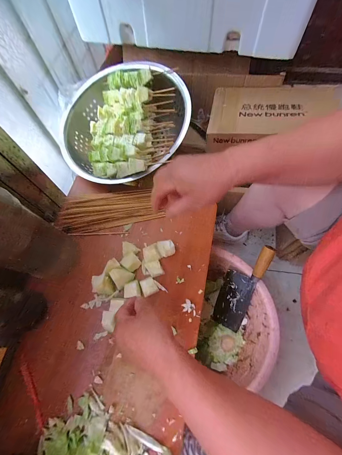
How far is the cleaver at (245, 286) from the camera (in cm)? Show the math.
Edges: (265, 245), (225, 327)
Actual size ≈ 25.0 cm
Apparent size = √((265 − 225)² + (327 − 245)²) = 91 px
Focal length ≈ 210 px
Depth = focal length × actual size / apparent size = 210 × 25.0 / 91 = 57.7 cm
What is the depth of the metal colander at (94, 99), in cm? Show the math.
Edges: (60, 122), (189, 122)
Actual size ≈ 36.1 cm
Apparent size = 189 − 60 = 129 px
Depth = focal length × actual size / apparent size = 210 × 36.1 / 129 = 58.8 cm
